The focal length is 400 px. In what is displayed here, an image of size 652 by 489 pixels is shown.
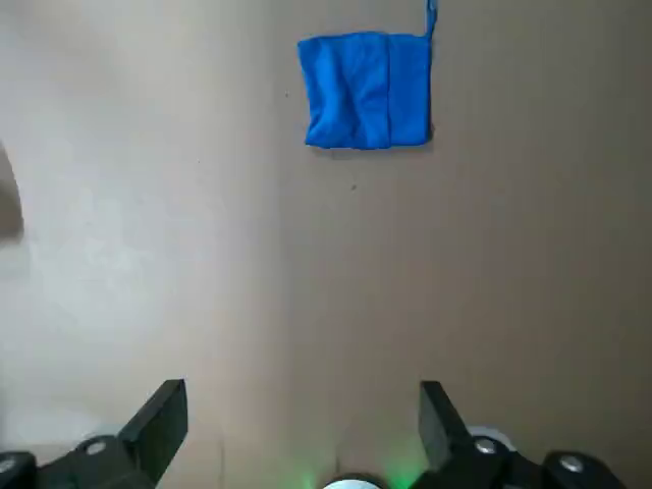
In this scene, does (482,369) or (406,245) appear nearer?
(406,245)

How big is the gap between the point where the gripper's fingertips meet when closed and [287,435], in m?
0.59

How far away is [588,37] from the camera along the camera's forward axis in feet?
1.69

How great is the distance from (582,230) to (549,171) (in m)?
0.10

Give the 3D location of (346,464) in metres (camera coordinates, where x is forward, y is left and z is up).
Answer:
(0.687, -0.034, -0.382)

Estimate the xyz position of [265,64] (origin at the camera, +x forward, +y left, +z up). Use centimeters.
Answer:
(53.3, 8.4, 24.7)

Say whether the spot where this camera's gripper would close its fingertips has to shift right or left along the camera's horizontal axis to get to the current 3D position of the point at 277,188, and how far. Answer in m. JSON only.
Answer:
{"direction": "left", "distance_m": 0.064}

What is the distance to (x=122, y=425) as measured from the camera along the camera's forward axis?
67.8cm

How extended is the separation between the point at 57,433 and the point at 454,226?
758 millimetres

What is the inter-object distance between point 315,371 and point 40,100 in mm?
570

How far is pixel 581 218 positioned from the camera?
575 millimetres

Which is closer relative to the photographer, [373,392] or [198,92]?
[198,92]

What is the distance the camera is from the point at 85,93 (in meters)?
0.55

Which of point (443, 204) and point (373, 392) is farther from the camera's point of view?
point (373, 392)

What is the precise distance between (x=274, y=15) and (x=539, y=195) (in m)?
0.45

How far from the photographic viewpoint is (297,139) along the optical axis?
0.56m

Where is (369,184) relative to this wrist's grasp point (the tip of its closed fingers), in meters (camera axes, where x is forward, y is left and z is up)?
(0.415, -0.069, 0.143)

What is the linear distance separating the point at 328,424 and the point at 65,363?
1.480 ft

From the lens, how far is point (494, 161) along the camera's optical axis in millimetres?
558

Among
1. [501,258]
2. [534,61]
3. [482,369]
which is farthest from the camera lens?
[482,369]

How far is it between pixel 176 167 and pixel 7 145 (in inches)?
9.73

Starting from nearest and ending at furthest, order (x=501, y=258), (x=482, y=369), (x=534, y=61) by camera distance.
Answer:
(x=534, y=61)
(x=501, y=258)
(x=482, y=369)

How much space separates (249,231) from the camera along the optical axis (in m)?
0.59

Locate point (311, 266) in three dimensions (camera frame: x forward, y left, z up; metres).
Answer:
(0.602, 0.024, -0.031)

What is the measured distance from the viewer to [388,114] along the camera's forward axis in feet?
1.77

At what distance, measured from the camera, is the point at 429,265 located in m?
0.60

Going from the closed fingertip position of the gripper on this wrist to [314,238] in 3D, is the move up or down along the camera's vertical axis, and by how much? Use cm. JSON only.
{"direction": "up", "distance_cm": 6.6}
